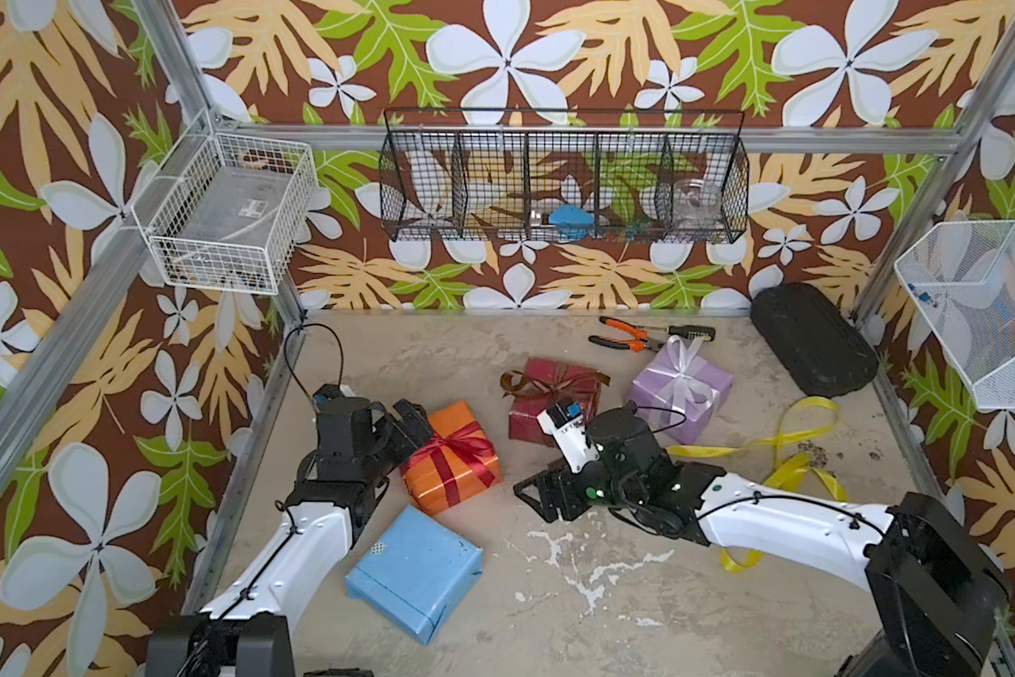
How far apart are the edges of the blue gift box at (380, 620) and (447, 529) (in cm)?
14.4
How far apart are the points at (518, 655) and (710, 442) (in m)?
0.476
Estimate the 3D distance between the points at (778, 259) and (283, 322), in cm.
101.7
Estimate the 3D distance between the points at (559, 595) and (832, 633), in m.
0.390
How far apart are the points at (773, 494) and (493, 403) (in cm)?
61.0
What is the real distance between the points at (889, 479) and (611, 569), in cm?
50.5
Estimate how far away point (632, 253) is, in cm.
115.8
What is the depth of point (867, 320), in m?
1.255
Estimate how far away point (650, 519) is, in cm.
65.3
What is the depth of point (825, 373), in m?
1.054
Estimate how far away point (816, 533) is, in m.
0.517
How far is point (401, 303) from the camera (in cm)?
125.7
